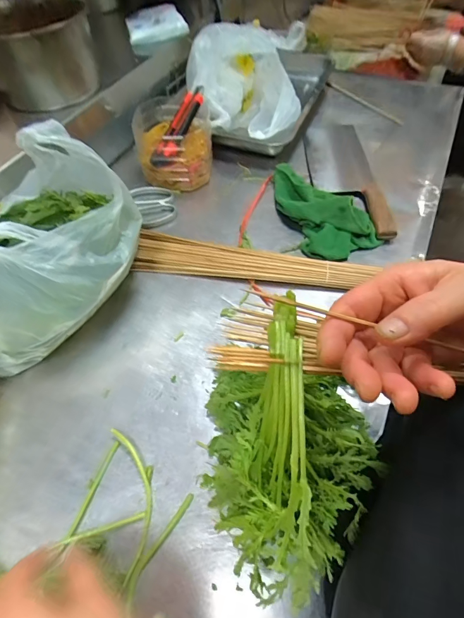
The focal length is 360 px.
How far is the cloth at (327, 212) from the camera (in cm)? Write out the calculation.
Endpoints: (286, 163), (345, 261)
Real size ≈ 18.7 cm
Size in the image = √((345 − 286)² + (261 − 163)²) = 114 px
Distance = focal length × real size / size in the image = 360 × 18.7 / 114 = 59.1 cm
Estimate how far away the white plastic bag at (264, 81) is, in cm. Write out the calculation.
Endpoints: (186, 84), (292, 84)
Real size ≈ 21.1 cm
Size in the image = 292 − 186 = 106 px
Distance = focal length × real size / size in the image = 360 × 21.1 / 106 = 71.7 cm
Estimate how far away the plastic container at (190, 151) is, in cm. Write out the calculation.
Endpoints: (170, 98), (170, 189)
Real size ≈ 16.8 cm
Size in the image = 189 − 98 = 91 px
Distance = focal length × real size / size in the image = 360 × 16.8 / 91 = 66.5 cm
